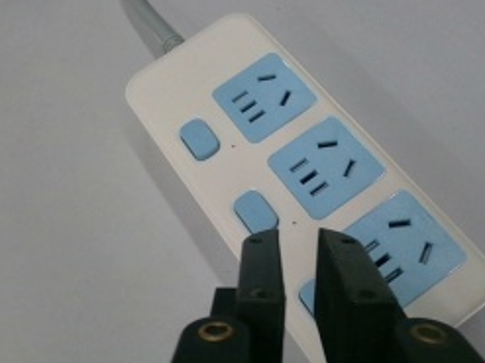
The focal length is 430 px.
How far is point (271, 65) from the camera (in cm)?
18.4
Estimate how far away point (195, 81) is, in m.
0.19
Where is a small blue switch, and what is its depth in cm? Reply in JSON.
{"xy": [199, 138], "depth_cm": 17.6}
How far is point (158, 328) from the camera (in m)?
0.18
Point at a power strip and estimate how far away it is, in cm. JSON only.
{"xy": [279, 165], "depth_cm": 16.8}
